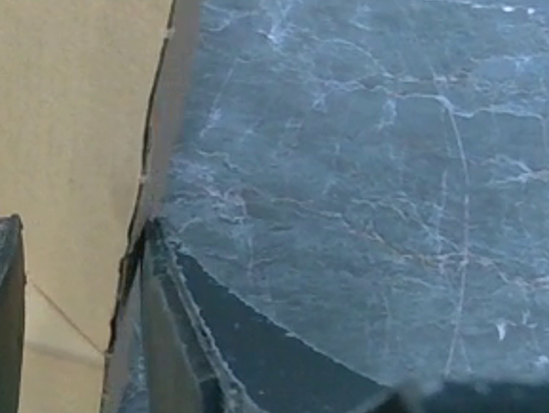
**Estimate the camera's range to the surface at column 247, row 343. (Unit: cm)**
The range from the camera to the surface at column 247, row 343 is 9.1 cm.

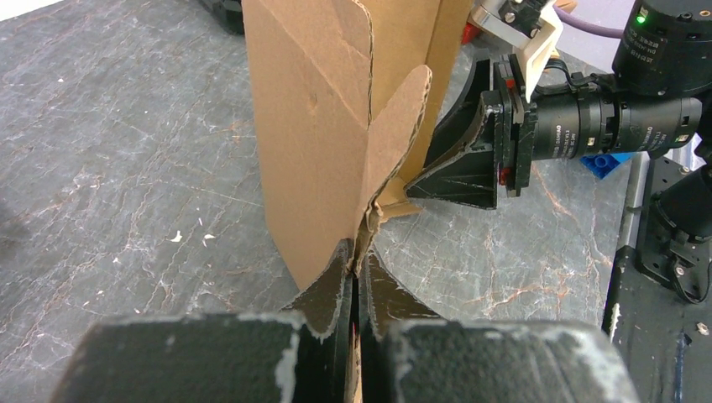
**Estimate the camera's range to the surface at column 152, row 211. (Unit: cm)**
The range from the camera to the surface at column 152, row 211 is 31.0 cm.

